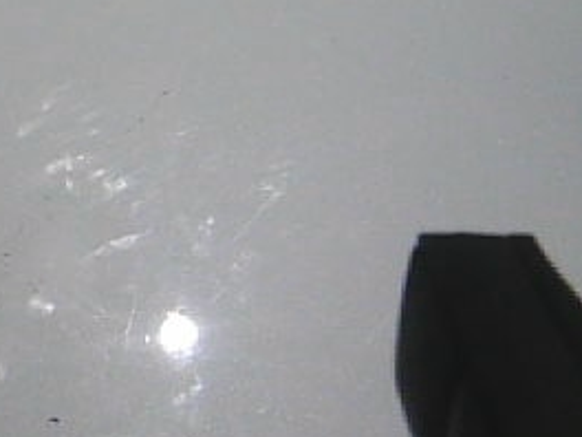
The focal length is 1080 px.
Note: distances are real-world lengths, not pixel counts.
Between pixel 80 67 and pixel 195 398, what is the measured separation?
16.8 cm

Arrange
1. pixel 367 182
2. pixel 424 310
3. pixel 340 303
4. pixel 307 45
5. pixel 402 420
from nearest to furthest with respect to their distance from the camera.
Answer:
pixel 424 310 → pixel 402 420 → pixel 340 303 → pixel 367 182 → pixel 307 45

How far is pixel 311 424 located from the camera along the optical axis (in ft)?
1.23

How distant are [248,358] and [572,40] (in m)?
0.20

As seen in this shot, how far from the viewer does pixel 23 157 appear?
0.44m

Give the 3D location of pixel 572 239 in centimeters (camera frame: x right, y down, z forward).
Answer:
(10.2, 0.6, 41.5)

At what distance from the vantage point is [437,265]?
0.357 feet

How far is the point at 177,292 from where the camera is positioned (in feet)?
1.32

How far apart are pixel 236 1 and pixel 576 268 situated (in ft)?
0.63

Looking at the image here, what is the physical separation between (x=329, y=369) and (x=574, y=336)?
289 mm

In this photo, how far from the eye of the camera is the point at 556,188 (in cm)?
42.9

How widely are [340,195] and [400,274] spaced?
4.1 centimetres

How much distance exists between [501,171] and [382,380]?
0.10 meters

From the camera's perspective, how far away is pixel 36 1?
19.59 inches

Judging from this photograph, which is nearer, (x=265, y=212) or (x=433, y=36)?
(x=265, y=212)

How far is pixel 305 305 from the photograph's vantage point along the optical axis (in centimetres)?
40.0

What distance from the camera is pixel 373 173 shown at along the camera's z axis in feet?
1.42

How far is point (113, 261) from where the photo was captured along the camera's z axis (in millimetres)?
410

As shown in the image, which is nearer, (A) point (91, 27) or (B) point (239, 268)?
(B) point (239, 268)

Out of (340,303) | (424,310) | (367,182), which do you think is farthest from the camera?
(367,182)

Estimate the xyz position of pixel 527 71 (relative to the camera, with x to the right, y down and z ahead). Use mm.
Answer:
(100, -62, 466)

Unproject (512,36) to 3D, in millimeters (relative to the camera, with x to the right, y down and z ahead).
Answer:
(97, -79, 478)
